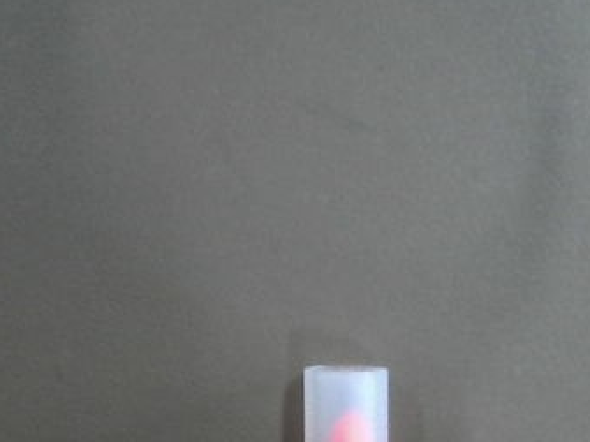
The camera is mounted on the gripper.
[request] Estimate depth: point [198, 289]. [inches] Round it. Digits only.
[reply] 6
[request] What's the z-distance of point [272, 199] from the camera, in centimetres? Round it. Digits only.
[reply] 16
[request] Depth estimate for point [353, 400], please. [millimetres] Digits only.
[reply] 146
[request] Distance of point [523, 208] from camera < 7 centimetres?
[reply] Nope.
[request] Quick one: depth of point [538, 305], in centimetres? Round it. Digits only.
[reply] 16
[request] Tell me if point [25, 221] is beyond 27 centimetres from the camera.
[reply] Nope.
